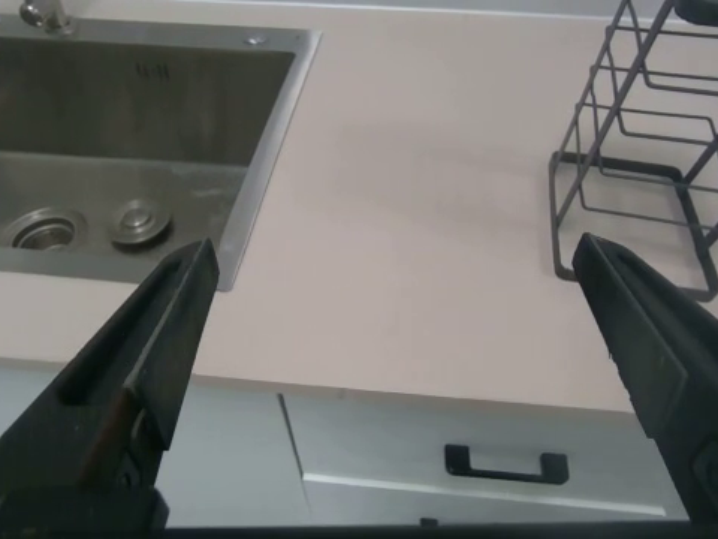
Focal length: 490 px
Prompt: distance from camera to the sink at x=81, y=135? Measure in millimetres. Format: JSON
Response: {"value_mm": 734}

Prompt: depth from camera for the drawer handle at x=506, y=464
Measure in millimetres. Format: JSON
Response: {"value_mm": 442}

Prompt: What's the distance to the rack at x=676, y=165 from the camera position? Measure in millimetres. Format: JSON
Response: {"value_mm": 499}

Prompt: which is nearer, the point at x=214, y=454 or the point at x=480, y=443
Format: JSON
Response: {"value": "point at x=480, y=443"}

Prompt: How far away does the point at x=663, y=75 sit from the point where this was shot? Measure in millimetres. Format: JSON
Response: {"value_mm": 606}

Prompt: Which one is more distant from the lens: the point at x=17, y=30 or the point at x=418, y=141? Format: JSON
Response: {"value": "point at x=17, y=30"}

